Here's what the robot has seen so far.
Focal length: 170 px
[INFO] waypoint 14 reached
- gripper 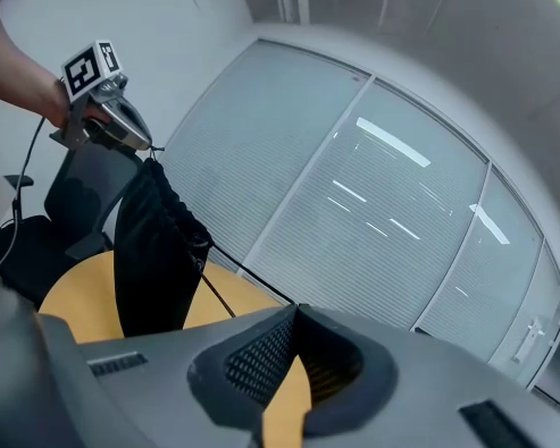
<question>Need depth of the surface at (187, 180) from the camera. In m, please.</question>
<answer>Approx. 1.118 m</answer>
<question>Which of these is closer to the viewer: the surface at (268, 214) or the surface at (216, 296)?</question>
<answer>The surface at (216, 296)</answer>
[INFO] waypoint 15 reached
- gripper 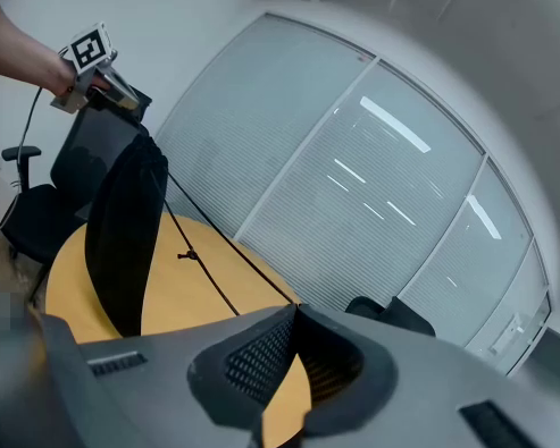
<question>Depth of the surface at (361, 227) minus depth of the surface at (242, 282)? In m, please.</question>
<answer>Approx. 0.217 m</answer>
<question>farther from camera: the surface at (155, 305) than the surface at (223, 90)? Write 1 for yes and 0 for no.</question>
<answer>0</answer>
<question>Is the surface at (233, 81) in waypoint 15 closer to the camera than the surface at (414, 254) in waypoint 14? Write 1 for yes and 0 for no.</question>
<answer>0</answer>
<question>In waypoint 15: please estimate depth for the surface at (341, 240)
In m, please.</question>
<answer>Approx. 0.973 m</answer>
